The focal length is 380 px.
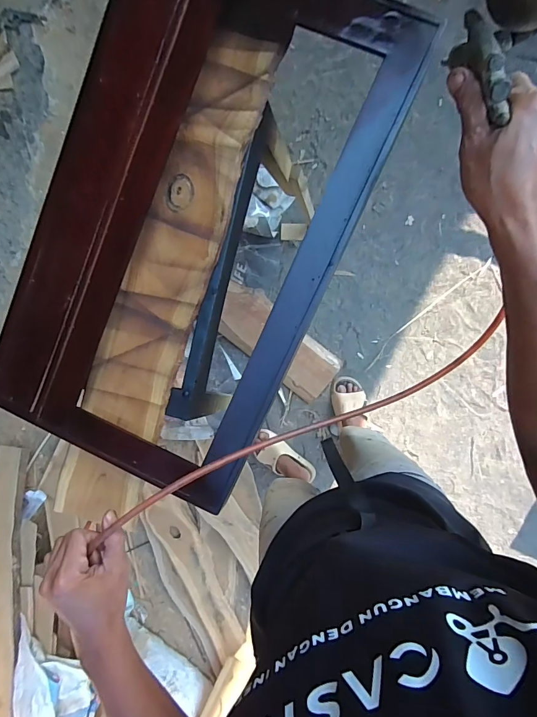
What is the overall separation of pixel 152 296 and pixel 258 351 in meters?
0.213

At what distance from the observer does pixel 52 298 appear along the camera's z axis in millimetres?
615

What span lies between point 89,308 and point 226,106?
376 mm

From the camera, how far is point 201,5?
57.7cm

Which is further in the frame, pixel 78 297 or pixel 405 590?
pixel 78 297

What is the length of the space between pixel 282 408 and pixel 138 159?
953 mm

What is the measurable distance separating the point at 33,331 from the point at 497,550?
1.536m

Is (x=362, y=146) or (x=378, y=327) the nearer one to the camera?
(x=362, y=146)

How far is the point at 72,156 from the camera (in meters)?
0.608

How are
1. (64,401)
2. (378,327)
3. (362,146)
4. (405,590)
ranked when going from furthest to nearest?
(378,327)
(64,401)
(362,146)
(405,590)

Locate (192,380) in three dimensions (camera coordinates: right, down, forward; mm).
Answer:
(-132, 45, 659)

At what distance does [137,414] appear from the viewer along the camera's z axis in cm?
65.6

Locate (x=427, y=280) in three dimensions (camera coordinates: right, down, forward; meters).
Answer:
(0.528, -0.245, 1.328)

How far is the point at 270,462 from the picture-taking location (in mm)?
1331

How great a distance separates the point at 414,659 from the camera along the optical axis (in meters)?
0.199

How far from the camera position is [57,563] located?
378 mm

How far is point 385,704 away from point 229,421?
0.429 meters

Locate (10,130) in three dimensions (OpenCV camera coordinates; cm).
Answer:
(-84.7, -72.6, 132.0)

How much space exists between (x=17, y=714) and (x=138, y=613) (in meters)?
0.446

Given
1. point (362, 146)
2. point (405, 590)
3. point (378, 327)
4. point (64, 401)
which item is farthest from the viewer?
point (378, 327)

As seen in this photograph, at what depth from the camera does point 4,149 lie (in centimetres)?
132.2

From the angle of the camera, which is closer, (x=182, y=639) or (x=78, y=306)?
(x=78, y=306)

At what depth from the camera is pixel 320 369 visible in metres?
1.338
